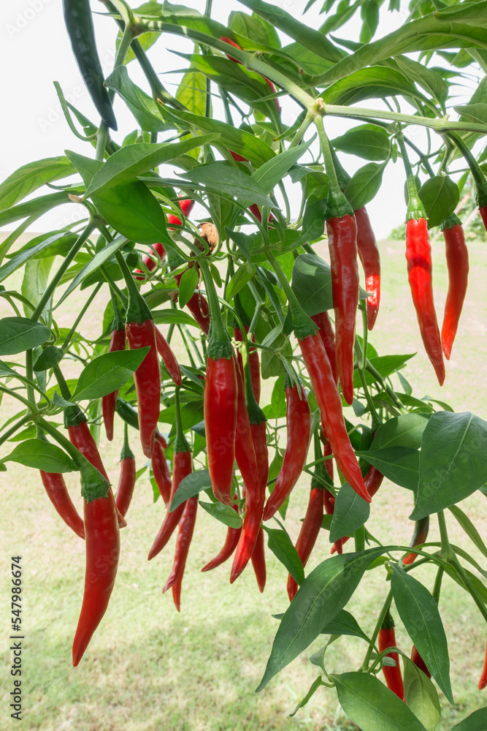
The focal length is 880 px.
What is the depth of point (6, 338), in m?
0.36
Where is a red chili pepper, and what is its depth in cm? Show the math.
Position in the image: (344, 295)
Opposite edges: (342, 216), (347, 402)
Size in pixels = sqrt((347 - 342)^2 + (402 - 216)^2) = 186 px
Actual size ≈ 7.8 cm
Depth = focal length * actual size / size in pixels = 880 * 7.8 / 186 = 36.9 cm
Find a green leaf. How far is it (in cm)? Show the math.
Position in the image: (423, 625)
Opposite edges: (395, 563), (452, 702)
Size in pixels = sqrt((452 - 395)^2 + (702 - 563)^2) = 150 px
Actual size ≈ 7.4 cm
Depth = focal length * actual size / size in pixels = 880 * 7.4 / 150 = 43.4 cm
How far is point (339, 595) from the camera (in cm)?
43.8
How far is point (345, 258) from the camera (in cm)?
36.6
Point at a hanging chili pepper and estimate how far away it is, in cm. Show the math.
Position in the image: (177, 477)
Opposite edges: (152, 558), (179, 389)
Size in pixels = sqrt((179 - 152)^2 + (558 - 389)^2) = 171 px
Actual size ≈ 10.2 cm
Depth = focal length * actual size / size in pixels = 880 * 10.2 / 171 = 52.5 cm
